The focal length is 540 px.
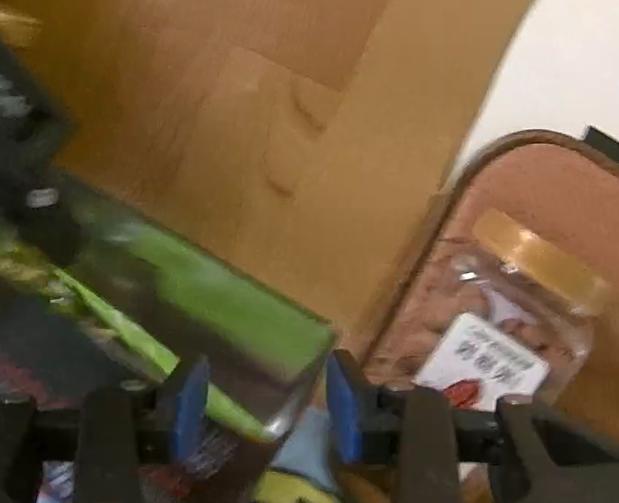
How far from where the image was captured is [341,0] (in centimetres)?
34.1

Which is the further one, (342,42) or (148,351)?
(342,42)

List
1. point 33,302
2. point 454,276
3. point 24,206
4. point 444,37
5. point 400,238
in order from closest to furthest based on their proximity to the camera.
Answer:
1. point 24,206
2. point 33,302
3. point 454,276
4. point 444,37
5. point 400,238

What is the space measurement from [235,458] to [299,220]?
0.798 feet

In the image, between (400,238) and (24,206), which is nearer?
(24,206)

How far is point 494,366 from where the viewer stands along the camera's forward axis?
26.5cm

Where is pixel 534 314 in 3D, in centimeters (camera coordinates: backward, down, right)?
(-26.2, 3.3, 11.7)

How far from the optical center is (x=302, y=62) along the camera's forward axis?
35.9cm

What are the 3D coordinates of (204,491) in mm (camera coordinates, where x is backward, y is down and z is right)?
(-168, 81, -34)

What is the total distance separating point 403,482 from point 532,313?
222 mm

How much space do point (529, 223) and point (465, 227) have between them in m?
0.045

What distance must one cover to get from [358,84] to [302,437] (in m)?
0.233

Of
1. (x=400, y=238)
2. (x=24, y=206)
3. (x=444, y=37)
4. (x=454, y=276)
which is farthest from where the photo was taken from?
(x=400, y=238)

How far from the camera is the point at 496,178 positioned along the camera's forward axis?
0.344 meters

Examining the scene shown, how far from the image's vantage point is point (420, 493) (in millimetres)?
63

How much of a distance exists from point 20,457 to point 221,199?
336 millimetres

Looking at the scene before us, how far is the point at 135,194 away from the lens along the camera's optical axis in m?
0.408

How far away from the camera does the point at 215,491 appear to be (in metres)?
0.168

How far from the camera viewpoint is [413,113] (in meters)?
0.355

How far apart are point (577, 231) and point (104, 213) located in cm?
29.9

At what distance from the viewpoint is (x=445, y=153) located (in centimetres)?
35.7

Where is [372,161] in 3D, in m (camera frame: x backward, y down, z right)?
(-0.369, -0.062, 0.044)

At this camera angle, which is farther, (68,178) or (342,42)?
(342,42)
